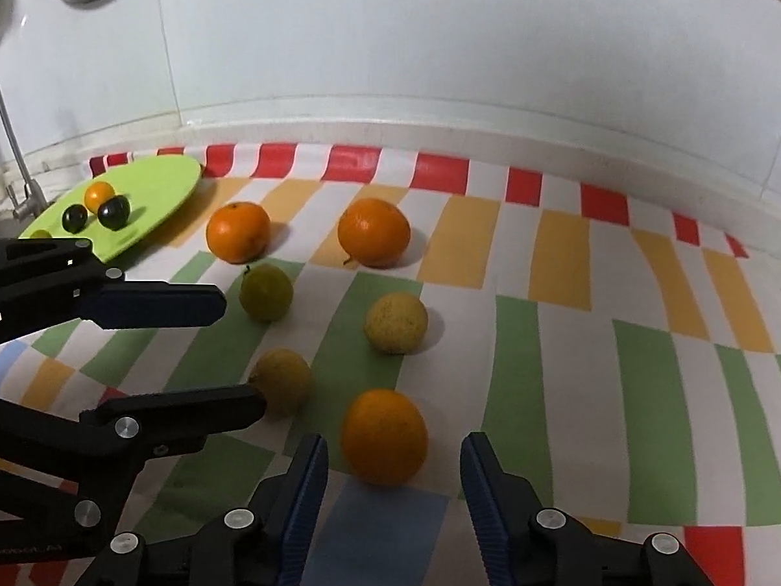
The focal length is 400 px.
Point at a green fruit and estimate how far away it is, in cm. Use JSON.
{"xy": [266, 291], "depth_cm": 18.6}
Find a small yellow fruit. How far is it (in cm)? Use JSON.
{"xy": [396, 320], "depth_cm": 17.0}
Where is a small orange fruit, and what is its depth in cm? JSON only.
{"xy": [372, 227], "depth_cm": 20.6}
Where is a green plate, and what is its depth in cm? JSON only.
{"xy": [155, 183], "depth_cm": 31.1}
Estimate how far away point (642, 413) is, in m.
0.158
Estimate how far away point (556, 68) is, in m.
0.238
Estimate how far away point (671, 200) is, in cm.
26.7
